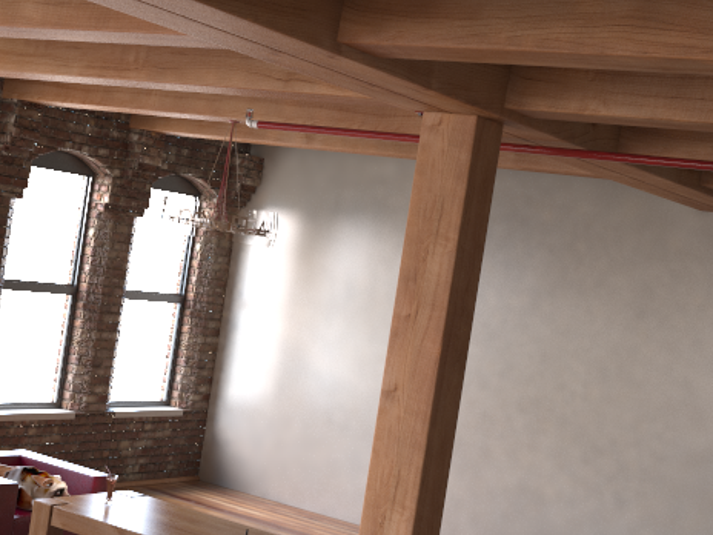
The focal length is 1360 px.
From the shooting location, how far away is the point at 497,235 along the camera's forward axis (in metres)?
11.5

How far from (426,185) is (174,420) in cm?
656

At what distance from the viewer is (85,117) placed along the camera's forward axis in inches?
431

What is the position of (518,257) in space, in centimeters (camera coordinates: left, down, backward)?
(-134, -8, -1140)

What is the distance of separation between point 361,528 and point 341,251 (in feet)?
19.3

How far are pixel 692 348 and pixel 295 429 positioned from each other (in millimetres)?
3721

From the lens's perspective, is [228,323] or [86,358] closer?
[86,358]

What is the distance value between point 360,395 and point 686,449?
9.62 ft

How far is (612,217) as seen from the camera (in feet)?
36.1

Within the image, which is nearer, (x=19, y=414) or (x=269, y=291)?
(x=19, y=414)

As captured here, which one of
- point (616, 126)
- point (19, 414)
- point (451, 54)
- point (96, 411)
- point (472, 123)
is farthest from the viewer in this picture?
point (96, 411)

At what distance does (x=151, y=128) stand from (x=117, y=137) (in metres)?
0.30

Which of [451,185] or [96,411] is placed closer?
[451,185]

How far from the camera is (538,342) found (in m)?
11.3

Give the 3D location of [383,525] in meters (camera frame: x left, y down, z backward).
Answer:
(-0.13, 1.24, -6.54)

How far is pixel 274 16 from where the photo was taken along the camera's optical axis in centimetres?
477

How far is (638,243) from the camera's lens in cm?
1088

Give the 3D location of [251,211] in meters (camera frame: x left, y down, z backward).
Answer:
(0.69, -0.37, -8.93)

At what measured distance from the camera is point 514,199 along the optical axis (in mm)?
11458

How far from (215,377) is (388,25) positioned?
8282 millimetres

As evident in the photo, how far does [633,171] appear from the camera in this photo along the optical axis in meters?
8.15

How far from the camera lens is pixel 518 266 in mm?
11390

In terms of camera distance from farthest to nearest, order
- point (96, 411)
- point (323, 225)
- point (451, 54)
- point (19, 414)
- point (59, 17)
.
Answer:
point (323, 225) > point (96, 411) > point (19, 414) > point (59, 17) > point (451, 54)
